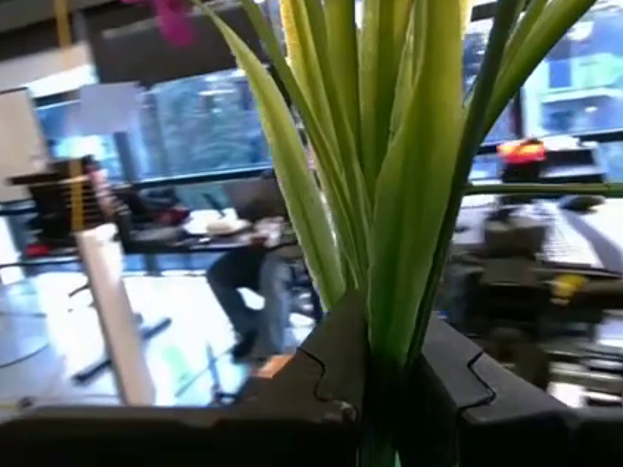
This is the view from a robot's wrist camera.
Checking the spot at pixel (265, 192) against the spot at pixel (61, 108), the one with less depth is the spot at pixel (265, 192).
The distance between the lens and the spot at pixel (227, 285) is 2.7m.
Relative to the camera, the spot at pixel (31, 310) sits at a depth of 3.8m.
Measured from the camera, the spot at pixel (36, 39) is 3.6m away.
